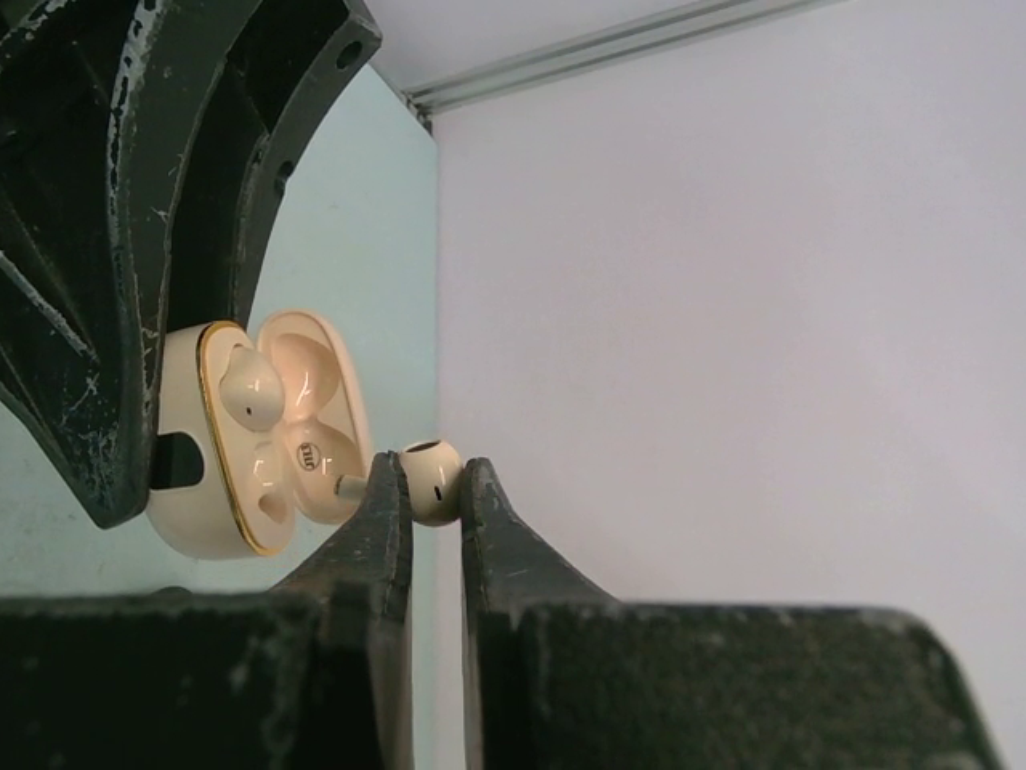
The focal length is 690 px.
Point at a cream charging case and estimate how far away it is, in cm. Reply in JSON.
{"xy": [222, 517], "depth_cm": 14.8}
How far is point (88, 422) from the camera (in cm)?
14.4
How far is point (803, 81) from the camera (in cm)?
74.9
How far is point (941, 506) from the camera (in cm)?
61.7
